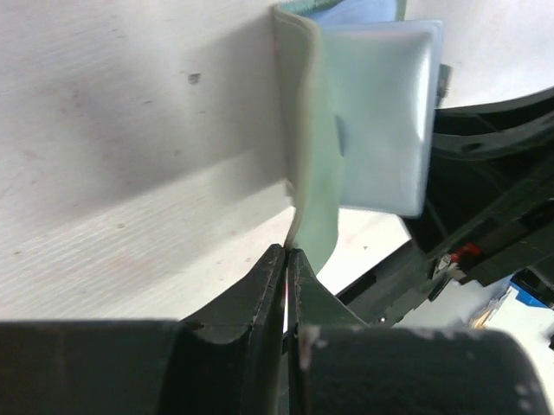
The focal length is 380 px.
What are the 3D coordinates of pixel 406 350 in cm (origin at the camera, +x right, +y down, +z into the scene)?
(1.1, 1.2, 3.0)

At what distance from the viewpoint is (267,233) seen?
226 millimetres

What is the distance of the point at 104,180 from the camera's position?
0.15 metres

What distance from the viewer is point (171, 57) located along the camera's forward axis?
0.14 m

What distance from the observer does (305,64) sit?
150 mm

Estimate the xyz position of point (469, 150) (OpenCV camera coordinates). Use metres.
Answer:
(0.077, -0.023, 0.145)

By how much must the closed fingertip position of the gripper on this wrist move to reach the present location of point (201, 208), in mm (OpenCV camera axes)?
(-41, -18, 36)

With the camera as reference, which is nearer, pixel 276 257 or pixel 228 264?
pixel 276 257

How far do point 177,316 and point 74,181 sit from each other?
0.11 meters

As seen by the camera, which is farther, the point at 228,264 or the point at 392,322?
the point at 392,322

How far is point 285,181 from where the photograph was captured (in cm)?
21.0

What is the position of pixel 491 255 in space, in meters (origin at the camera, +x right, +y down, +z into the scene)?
(0.092, 0.021, 0.154)

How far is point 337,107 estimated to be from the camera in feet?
0.51

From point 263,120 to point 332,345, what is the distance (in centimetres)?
15.7

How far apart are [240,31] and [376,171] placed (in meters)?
0.08

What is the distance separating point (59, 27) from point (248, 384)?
0.12m

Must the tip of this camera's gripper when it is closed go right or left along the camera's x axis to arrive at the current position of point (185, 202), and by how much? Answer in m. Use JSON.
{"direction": "left", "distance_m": 0.047}

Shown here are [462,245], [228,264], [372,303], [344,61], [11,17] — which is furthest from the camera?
[372,303]

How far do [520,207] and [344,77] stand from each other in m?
0.08

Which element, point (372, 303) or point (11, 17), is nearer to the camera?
point (11, 17)

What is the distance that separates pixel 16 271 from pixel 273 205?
0.12m

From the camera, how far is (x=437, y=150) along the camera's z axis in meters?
0.16

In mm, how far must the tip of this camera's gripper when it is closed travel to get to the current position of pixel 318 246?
20

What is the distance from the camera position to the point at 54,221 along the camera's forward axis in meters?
0.15

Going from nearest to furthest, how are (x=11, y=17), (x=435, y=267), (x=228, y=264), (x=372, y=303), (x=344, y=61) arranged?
(x=11, y=17)
(x=344, y=61)
(x=228, y=264)
(x=372, y=303)
(x=435, y=267)

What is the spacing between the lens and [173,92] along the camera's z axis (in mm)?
147

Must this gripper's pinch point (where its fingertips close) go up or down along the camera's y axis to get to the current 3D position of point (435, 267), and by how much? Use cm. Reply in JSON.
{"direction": "down", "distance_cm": 5.4}
